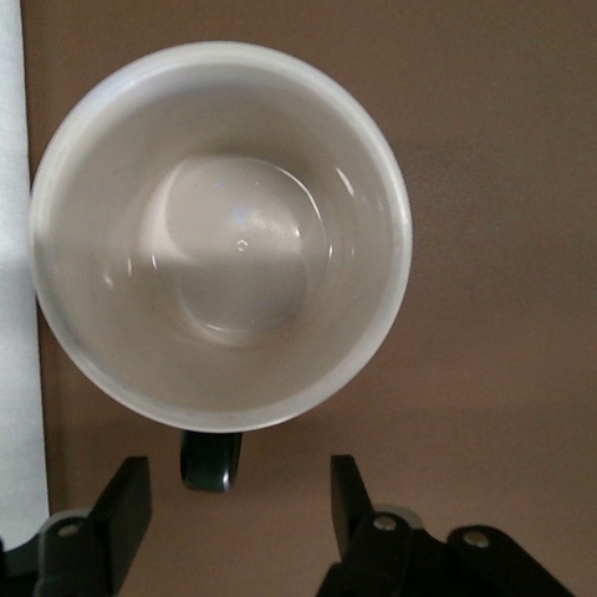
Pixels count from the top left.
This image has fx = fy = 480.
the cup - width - 0.12 m
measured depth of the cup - 0.20 m
